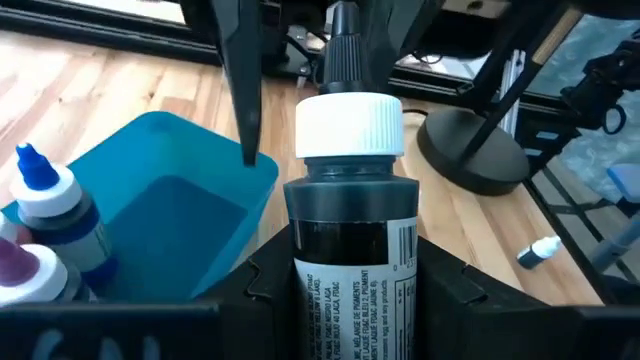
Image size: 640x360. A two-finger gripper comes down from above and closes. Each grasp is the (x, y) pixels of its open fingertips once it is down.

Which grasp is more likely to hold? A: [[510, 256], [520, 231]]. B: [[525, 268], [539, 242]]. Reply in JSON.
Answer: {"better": "B", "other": "misses"}

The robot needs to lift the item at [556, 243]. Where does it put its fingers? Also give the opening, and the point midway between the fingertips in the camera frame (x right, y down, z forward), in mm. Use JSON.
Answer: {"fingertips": [[508, 239], [561, 268]], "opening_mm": 58, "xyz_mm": [223, 75, 338]}

